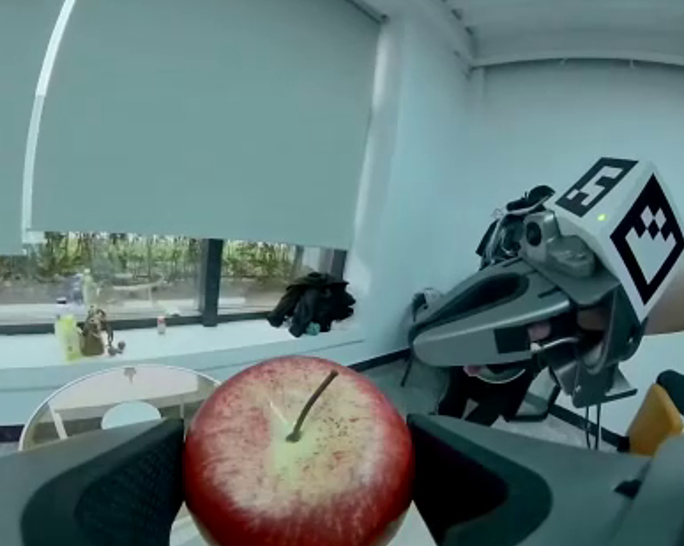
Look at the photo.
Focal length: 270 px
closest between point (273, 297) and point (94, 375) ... Point (94, 375).
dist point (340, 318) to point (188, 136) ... 5.0 ft.
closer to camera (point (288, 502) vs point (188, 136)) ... Point (288, 502).
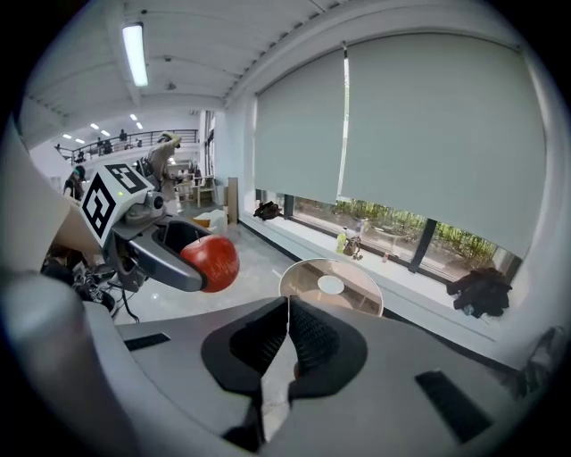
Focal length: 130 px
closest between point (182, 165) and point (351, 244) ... Point (351, 244).
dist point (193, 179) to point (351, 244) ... 18.3 ft.
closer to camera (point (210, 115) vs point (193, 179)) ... Point (193, 179).
